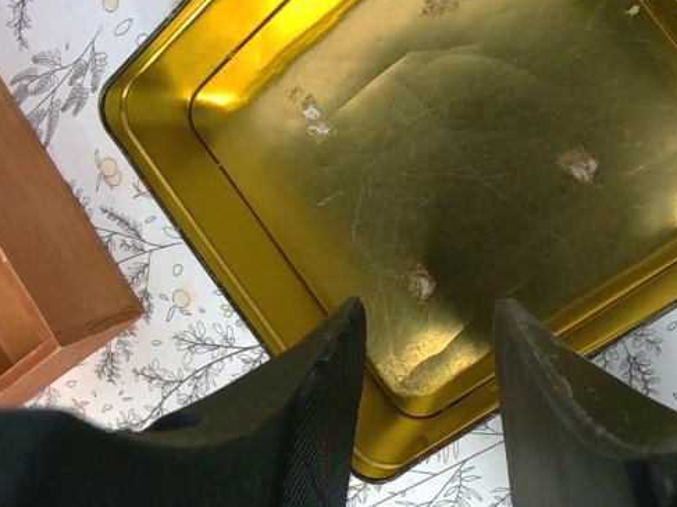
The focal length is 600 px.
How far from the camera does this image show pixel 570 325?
8.50 inches

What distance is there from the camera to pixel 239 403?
0.085 meters

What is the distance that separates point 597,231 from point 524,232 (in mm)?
26

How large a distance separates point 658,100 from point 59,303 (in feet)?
0.809

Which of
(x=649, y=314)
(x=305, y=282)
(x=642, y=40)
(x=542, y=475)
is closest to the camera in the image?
(x=542, y=475)

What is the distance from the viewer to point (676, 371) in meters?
0.208

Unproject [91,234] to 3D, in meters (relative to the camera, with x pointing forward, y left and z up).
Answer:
(0.302, 0.114, 0.009)

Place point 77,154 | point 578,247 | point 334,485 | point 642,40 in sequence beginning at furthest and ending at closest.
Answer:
point 77,154, point 578,247, point 642,40, point 334,485

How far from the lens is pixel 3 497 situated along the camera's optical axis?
3.5 cm

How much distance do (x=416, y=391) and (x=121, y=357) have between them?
152 mm

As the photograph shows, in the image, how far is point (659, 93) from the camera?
18.9 centimetres

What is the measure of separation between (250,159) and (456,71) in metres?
0.094

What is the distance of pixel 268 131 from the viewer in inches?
9.96

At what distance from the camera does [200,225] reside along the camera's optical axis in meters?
0.227

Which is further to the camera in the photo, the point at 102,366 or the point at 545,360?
the point at 102,366

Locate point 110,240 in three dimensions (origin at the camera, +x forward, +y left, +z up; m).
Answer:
(0.303, 0.105, 0.006)

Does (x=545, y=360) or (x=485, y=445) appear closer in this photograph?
(x=545, y=360)

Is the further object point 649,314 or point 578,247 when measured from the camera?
point 578,247

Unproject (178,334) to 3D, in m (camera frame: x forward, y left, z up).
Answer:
(0.297, 0.073, -0.038)

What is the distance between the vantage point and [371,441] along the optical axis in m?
0.222

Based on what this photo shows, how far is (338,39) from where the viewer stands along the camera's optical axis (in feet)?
0.766

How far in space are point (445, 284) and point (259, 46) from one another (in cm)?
11.9

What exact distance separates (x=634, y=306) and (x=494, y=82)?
0.093 meters
